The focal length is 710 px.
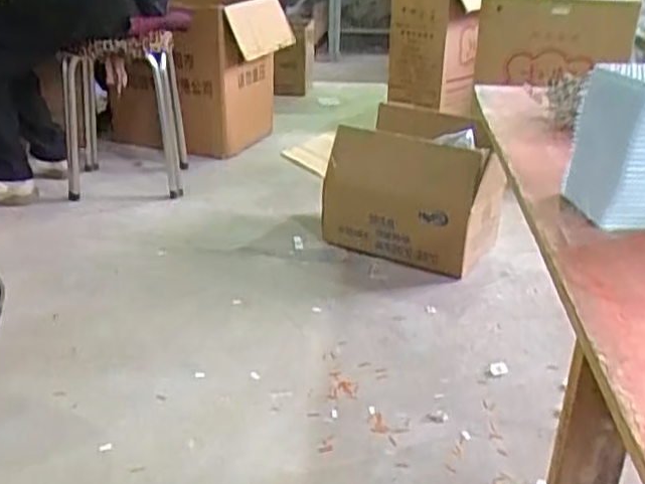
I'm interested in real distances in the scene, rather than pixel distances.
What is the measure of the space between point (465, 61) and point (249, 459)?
5.868 feet

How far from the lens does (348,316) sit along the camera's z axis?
1.520 m

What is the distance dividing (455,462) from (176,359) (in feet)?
1.895

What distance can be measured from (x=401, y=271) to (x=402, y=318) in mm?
196

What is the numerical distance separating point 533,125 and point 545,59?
1226mm

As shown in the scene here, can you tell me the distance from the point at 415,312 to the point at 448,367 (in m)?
0.213

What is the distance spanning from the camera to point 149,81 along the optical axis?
97.95 inches

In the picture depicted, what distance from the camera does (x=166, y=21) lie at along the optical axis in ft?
6.204

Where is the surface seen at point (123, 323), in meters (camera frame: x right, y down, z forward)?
(-0.430, 0.176, 1.532)

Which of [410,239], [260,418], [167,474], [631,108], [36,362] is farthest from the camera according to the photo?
[410,239]

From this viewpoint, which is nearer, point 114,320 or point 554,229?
point 554,229

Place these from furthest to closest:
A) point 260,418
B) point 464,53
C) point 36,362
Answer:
point 464,53, point 36,362, point 260,418

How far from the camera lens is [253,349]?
1.420 metres

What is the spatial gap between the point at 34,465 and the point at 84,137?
135.4cm

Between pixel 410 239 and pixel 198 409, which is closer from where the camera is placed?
pixel 198 409

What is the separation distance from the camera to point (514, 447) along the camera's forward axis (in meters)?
1.168

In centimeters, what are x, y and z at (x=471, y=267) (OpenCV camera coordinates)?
(34.9, 5.9, 165.6)

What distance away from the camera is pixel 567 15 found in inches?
85.37

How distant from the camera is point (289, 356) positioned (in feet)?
4.543

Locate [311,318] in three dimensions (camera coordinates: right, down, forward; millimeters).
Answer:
(-24, 164, 1518)

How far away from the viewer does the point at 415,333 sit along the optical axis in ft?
4.749

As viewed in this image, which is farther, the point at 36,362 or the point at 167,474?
the point at 36,362

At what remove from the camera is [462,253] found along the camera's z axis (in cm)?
163.0
